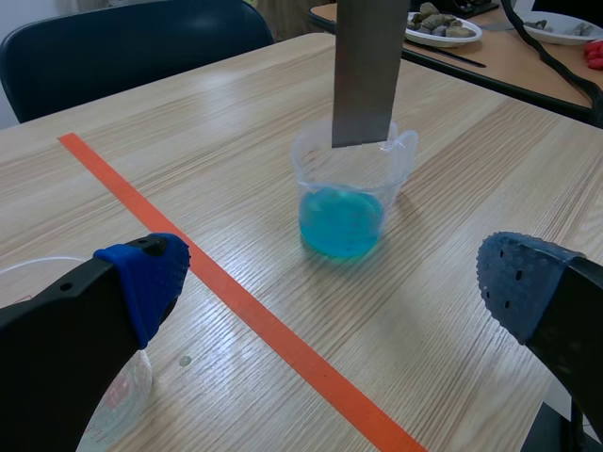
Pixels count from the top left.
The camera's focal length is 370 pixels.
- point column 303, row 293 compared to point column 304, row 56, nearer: point column 303, row 293
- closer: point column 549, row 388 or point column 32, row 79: point column 549, row 388
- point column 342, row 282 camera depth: 0.308 m
